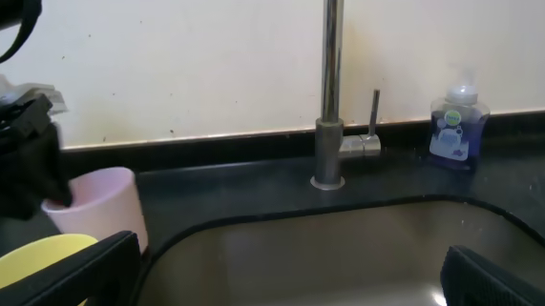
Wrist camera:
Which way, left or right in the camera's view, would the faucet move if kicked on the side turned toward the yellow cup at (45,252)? right
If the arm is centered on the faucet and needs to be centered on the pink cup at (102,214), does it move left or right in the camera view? left
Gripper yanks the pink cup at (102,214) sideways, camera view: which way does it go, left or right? right
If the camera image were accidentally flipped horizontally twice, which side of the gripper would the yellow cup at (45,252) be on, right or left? left
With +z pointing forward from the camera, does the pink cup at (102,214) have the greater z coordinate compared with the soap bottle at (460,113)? no
